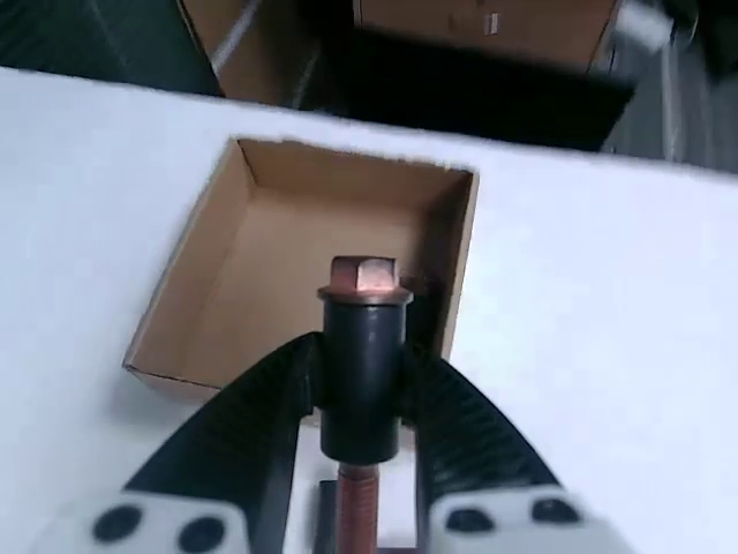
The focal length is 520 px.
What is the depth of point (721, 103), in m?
1.156
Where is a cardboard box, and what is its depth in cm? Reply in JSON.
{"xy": [283, 207], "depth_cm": 34.0}
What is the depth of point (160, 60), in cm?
99.7
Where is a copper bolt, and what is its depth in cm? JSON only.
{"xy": [358, 513], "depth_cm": 13.2}
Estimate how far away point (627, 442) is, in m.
0.260
